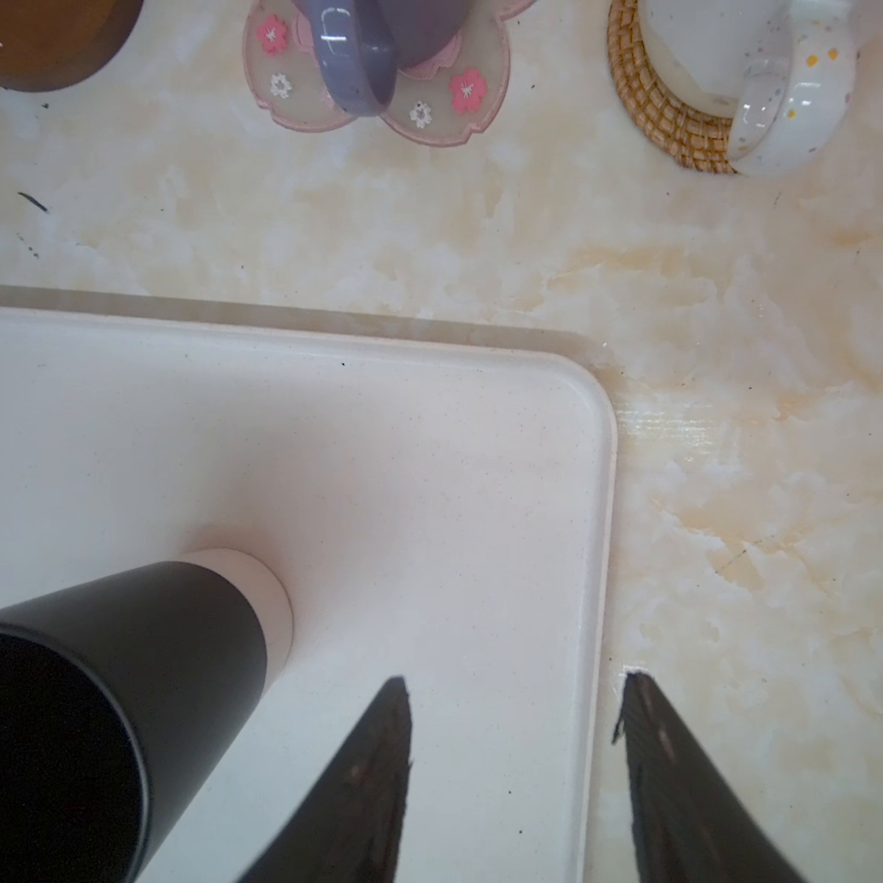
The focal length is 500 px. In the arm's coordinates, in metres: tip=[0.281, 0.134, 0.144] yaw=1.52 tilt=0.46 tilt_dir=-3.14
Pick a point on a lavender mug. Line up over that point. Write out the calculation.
Lavender mug: pixel (373, 38)
Where the gripper would land: (520, 544)
Gap right in the image: about -0.051 m
Gap up in the image: about 0.173 m
Image right, in the arm's axes = (cos(yaw), sin(yaw)) = (cos(1.52), sin(1.52)) = (0.051, 0.999)
Image up, in the arm's axes = (-sin(yaw), cos(yaw)) = (-0.999, 0.051)
Move = gap right * image right + gap up * image up = -0.051 * (0.051, 0.999) + 0.173 * (-0.999, 0.051) = (-0.175, -0.042) m
Target = tip + move = (0.281, 0.134) + (-0.175, -0.042) = (0.106, 0.092) m
Distance to move = sqrt((-0.175)^2 + (-0.042)^2) = 0.180 m
Lined up before moving (within 0.02 m)? 0.180 >= 0.02, so no
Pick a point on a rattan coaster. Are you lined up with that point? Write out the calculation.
Rattan coaster: pixel (687, 133)
Where the gripper would land: (520, 544)
Gap right in the image: about 0.071 m
Gap up in the image: about 0.170 m
Image right, in the arm's axes = (cos(yaw), sin(yaw)) = (cos(1.52), sin(1.52)) = (0.051, 0.999)
Image up, in the arm's axes = (-sin(yaw), cos(yaw)) = (-0.999, 0.051)
Move = gap right * image right + gap up * image up = 0.071 * (0.051, 0.999) + 0.170 * (-0.999, 0.051) = (-0.166, 0.080) m
Target = tip + move = (0.281, 0.134) + (-0.166, 0.080) = (0.115, 0.214) m
Distance to move = sqrt((-0.166)^2 + 0.080^2) = 0.184 m
Lined up (within 0.02 m)? 0.184 >= 0.02, so no
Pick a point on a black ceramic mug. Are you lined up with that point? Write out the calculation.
Black ceramic mug: pixel (113, 657)
Where the gripper would land: (520, 544)
Gap right in the image: about -0.112 m
Gap up in the image: about -0.010 m
Image right, in the arm's axes = (cos(yaw), sin(yaw)) = (cos(1.52), sin(1.52)) = (0.051, 0.999)
Image up, in the arm's axes = (-sin(yaw), cos(yaw)) = (-0.999, 0.051)
Move = gap right * image right + gap up * image up = -0.112 * (0.051, 0.999) + (-0.010) * (-0.999, 0.051) = (0.004, -0.112) m
Target = tip + move = (0.281, 0.134) + (0.004, -0.112) = (0.285, 0.022) m
Distance to move = sqrt(0.004^2 + (-0.112)^2) = 0.112 m
Lined up (within 0.02 m)? 0.112 >= 0.02, so no
